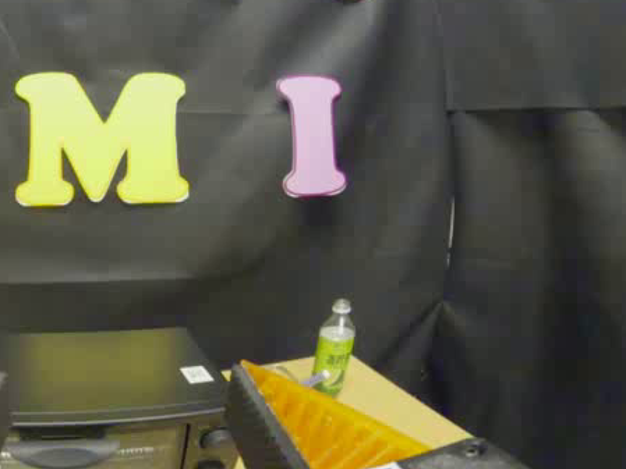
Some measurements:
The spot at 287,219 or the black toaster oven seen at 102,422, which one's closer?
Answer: the black toaster oven seen at 102,422
